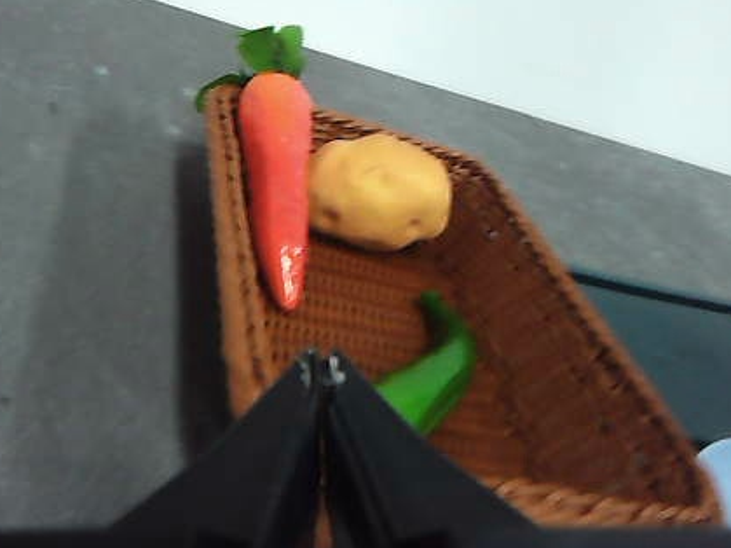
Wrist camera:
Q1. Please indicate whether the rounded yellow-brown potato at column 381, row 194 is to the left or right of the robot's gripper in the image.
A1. right

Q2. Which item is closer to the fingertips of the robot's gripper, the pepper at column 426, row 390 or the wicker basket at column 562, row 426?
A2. the pepper

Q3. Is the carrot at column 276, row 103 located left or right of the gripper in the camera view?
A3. left

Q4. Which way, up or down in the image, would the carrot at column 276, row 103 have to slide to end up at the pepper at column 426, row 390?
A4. down

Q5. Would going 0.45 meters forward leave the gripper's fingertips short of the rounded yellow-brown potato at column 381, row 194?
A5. nope

